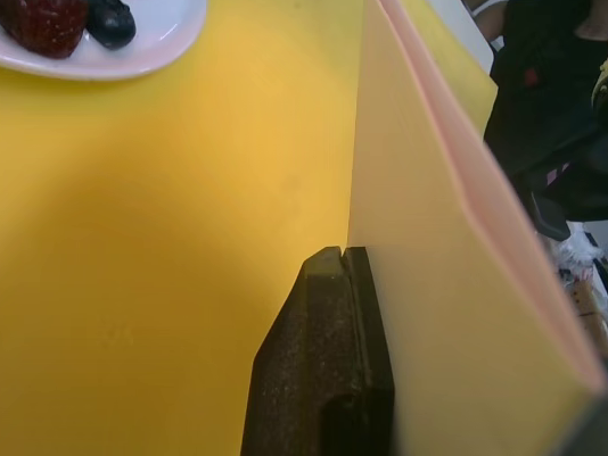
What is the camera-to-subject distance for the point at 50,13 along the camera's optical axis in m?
0.098

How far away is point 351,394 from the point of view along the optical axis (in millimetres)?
54

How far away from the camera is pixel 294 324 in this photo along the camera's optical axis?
0.201ft

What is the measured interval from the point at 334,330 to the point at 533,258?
1.00 inches

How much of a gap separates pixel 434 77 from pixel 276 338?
0.044 metres

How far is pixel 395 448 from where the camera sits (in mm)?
58

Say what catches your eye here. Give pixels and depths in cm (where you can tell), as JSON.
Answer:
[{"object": "dark berry", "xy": [111, 21], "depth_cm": 11.4}, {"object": "strawberry", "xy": [37, 3]}]

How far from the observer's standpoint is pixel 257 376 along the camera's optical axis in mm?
64

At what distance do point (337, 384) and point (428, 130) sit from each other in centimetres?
3.4

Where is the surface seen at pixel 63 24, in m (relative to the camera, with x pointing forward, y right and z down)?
(0.101, -0.054, -0.046)

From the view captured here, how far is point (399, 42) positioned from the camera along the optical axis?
7.0 centimetres

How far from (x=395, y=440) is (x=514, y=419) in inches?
0.74

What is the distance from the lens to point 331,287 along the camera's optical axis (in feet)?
0.210

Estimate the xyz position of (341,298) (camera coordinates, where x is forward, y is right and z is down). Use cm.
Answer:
(6.2, 0.5, 1.0)

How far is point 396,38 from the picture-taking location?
0.233ft
